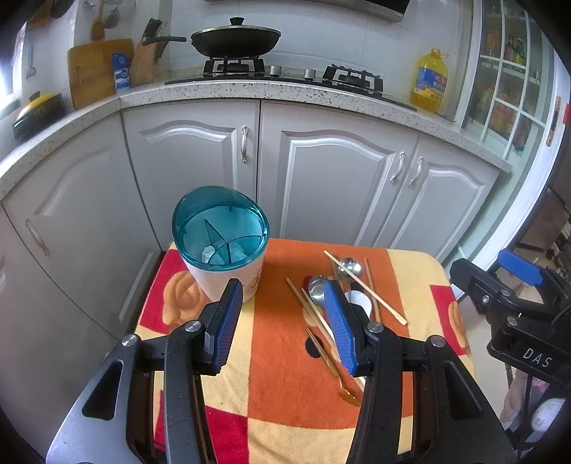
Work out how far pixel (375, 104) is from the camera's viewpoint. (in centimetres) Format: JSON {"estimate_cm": 43.5}
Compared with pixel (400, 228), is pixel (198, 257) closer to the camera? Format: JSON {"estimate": true}
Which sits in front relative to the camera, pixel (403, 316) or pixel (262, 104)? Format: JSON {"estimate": "pixel (403, 316)"}
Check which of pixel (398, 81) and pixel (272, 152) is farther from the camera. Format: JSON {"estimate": "pixel (398, 81)"}
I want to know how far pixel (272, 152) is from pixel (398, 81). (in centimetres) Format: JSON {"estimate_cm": 83.4}
